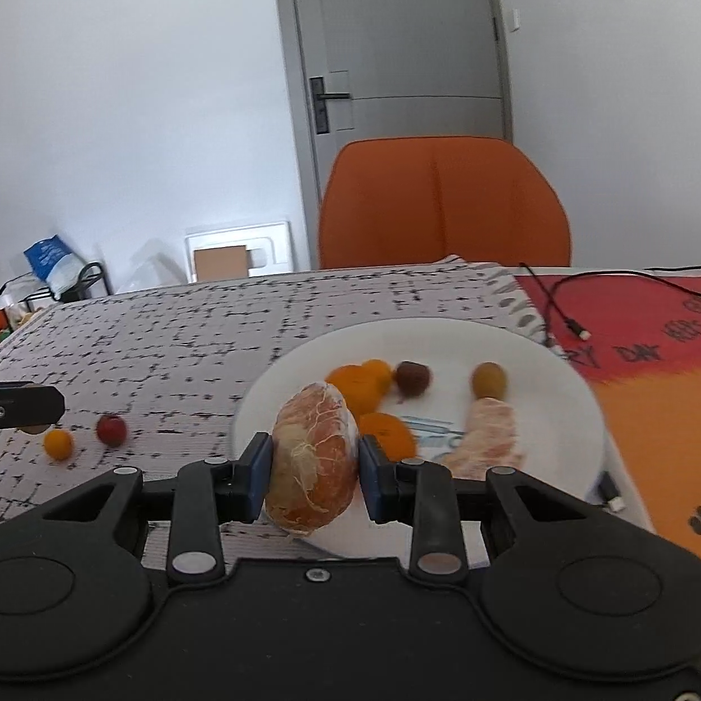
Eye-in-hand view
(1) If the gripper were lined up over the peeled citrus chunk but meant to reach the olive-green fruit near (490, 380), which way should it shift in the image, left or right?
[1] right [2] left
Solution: 1
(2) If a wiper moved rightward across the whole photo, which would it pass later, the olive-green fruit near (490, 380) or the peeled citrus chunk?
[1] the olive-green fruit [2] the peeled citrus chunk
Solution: 1
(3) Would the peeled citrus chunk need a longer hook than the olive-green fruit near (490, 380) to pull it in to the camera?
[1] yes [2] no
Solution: 2
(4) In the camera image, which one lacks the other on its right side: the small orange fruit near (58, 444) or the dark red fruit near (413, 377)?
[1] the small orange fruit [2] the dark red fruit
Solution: 2
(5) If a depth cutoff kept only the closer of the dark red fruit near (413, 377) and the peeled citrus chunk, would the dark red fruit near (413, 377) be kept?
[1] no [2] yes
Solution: 1
